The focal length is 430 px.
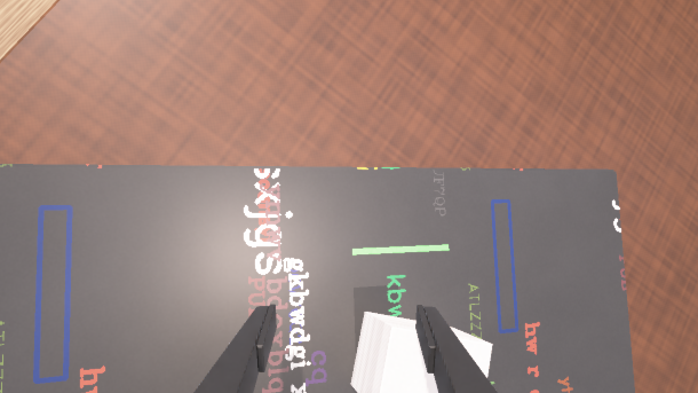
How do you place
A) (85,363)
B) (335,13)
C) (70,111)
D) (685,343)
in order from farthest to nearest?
(685,343) → (335,13) → (70,111) → (85,363)

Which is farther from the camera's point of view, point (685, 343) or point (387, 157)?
point (685, 343)

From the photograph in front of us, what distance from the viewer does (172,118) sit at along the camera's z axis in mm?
164

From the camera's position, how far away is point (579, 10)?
22.4cm

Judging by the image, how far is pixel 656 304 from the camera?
222 mm

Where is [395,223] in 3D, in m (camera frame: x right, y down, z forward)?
(0.016, 0.010, 0.149)

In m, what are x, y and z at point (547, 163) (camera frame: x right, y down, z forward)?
(0.097, -0.016, 0.211)

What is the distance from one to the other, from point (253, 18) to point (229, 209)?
0.088 metres

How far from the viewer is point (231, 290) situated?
0.434 feet

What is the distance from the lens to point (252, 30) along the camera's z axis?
0.176 meters

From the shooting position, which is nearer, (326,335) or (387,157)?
(326,335)

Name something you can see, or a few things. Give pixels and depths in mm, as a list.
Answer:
- book (304, 245): 140 mm
- block (401, 359): 119 mm

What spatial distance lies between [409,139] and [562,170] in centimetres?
6.3

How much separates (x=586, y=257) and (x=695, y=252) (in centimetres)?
11.1

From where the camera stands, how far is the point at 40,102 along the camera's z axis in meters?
0.152

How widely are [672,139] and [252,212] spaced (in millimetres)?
231

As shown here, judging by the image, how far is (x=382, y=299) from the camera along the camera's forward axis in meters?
0.145

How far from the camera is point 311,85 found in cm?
18.1
